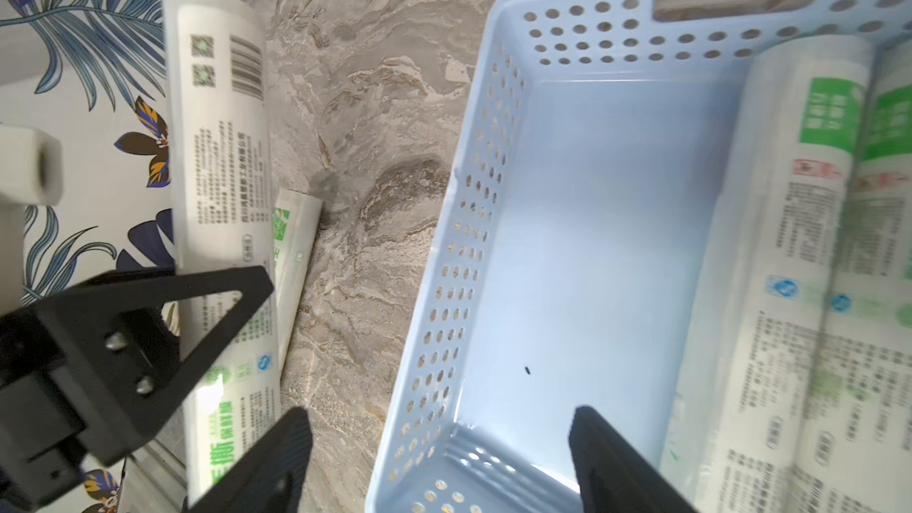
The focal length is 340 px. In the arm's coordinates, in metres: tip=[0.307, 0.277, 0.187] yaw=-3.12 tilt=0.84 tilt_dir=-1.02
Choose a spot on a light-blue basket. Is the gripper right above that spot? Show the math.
Light-blue basket: at (551, 318)
Spot straight below the gripper: (565, 364)
Gap right in the image: about -0.008 m
Gap up in the image: about 0.030 m
Image right, in the arm's axes = (cos(yaw), sin(yaw)) = (cos(-3.12), sin(-3.12)) = (-1.000, -0.022)
Image up, in the arm's axes = (-sin(yaw), cos(yaw)) = (0.022, -1.000)
Move = gap right * image right + gap up * image up = -0.008 * (-1.000, -0.022) + 0.030 * (0.022, -1.000) = (0.009, -0.030) m
Target = tip + move = (0.307, 0.277) + (0.009, -0.030) = (0.316, 0.247) m
Distance to move = sqrt(0.009^2 + (-0.030)^2) = 0.031 m
Lined up (within 0.02 m)? 0.031 >= 0.02, so no
